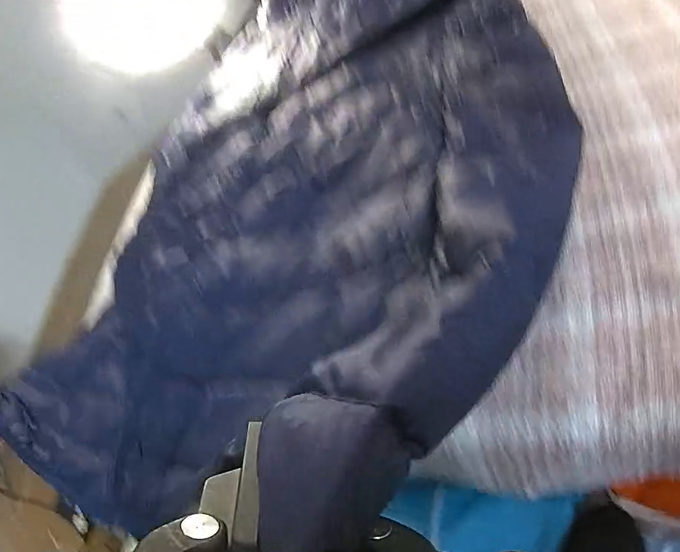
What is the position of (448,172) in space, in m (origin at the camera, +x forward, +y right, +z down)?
(0.206, 0.050, -0.047)

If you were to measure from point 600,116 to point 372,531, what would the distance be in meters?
0.203

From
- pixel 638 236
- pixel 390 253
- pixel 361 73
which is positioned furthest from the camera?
pixel 361 73

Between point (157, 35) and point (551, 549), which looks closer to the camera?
point (551, 549)

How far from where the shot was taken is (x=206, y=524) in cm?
7.1

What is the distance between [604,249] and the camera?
6.38 inches

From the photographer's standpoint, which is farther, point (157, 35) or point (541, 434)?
point (157, 35)

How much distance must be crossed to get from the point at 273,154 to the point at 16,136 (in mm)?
2739

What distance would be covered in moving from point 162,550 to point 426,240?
16.6 centimetres

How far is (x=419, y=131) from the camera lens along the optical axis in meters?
0.239

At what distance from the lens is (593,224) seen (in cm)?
17.0

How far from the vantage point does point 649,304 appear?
0.140m

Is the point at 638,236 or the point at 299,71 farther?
the point at 299,71

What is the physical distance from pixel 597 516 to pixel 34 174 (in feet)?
10.242

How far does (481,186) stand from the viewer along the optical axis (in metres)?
0.190

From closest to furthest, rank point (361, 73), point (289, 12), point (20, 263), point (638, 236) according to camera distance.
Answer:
point (638, 236) → point (361, 73) → point (289, 12) → point (20, 263)

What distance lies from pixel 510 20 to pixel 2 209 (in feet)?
10.516

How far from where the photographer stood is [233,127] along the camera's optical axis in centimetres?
43.3

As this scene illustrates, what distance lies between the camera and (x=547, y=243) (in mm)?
164

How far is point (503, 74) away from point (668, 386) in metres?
0.166

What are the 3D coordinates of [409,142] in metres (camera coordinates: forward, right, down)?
(0.240, 0.038, -0.071)

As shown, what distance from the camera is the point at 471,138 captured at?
207 mm

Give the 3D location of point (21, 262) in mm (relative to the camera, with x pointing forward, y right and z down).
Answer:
(2547, -2075, -117)
